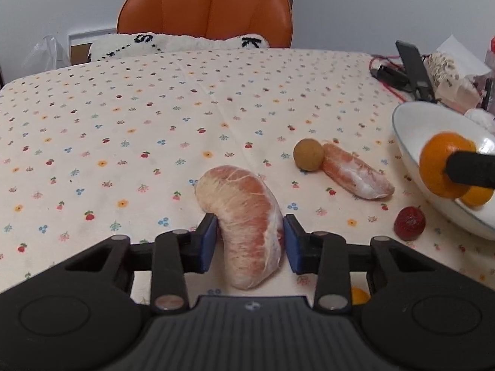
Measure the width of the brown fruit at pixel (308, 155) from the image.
1.0 inches.
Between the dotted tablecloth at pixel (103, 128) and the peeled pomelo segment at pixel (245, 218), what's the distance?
7.0 inches.
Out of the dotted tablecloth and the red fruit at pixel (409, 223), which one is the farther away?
The dotted tablecloth.
